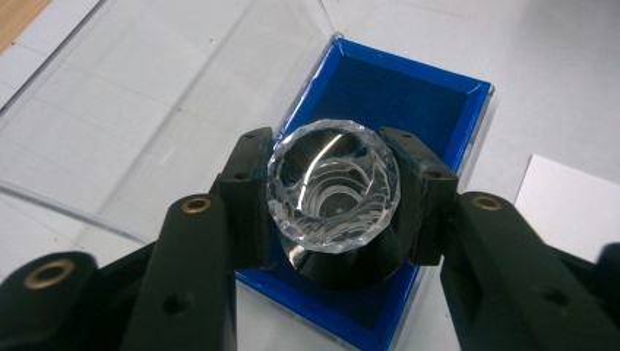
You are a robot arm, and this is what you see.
How far is the point at (326, 108) from me, looking through this camera (centimetres)?
Answer:
~15.8 cm
How far from the camera would you say the point at (19, 139) is (centimetres)?
Answer:
~19.6 cm
Am I right that the point at (462, 173) is closer to the camera than the point at (300, 15), or not?
Answer:
yes
How far back from the lens is the point at (465, 218) (centimetres)?
Answer:
~7.2 cm
Which has the larger depth value, the point at (471, 239) or the point at (310, 312)?
Answer:
the point at (310, 312)
Distance from the point at (462, 173) to the point at (310, 312) (centimetres)?
Answer:
~9.6 cm
